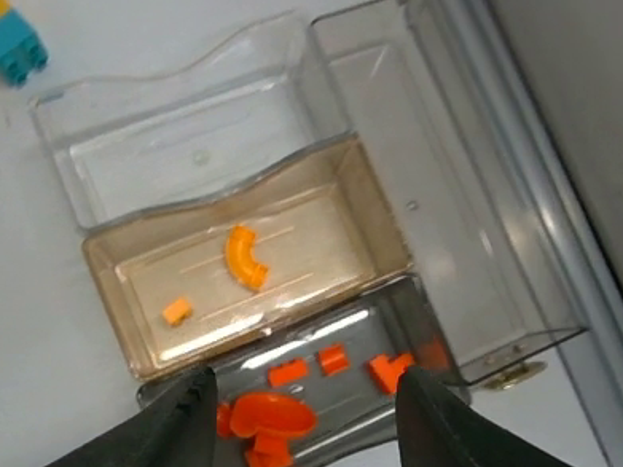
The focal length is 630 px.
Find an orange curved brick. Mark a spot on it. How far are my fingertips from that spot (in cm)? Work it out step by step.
Where the fingertips would meet: at (305, 380), depth: about 14.9 cm
Orange curved brick: at (247, 270), depth: about 38.2 cm
Forward = object depth - fingertip depth = 38.2 - 14.9 = 23.3 cm
Right of the fingertips: about -3.8 cm
Down from the fingertips: about -3.0 cm
Distance = sqrt(forward^2 + right^2 + down^2) = sqrt(23.3^2 + (-3.8)^2 + (-3.0)^2) = 23.8 cm
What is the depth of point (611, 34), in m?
0.397
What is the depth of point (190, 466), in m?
0.111
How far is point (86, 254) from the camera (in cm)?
31.5
